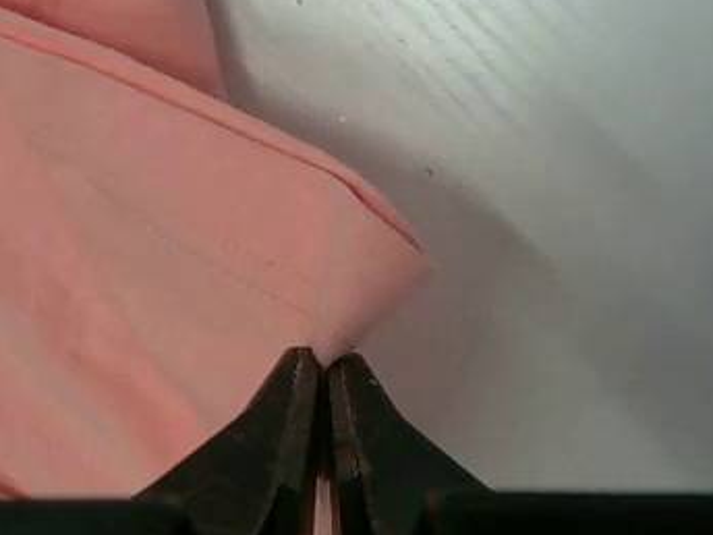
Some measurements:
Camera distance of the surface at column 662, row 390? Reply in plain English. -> The camera sees the surface at column 662, row 390 at a depth of 0.202 m.
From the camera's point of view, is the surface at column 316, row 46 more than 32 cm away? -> No
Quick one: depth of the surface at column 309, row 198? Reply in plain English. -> The surface at column 309, row 198 lies at roughly 0.198 m from the camera.
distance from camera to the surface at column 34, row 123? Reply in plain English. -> Along the camera's viewing axis, the surface at column 34, row 123 is 0.219 m out.
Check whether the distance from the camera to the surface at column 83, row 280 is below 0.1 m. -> No
